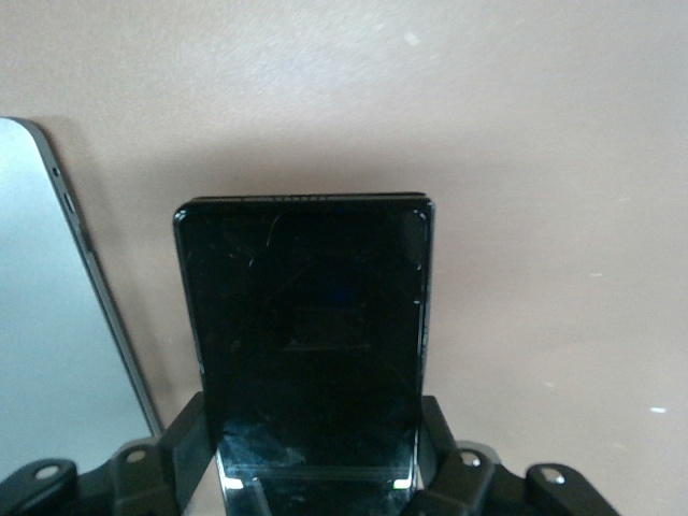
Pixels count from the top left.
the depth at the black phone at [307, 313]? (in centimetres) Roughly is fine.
about 12 centimetres

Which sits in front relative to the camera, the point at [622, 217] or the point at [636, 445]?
the point at [622, 217]

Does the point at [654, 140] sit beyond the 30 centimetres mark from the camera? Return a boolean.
false

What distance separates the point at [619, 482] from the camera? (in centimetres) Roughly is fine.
about 24 centimetres

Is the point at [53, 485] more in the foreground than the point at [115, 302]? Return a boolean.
true

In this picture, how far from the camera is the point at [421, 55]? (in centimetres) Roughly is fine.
about 16 centimetres

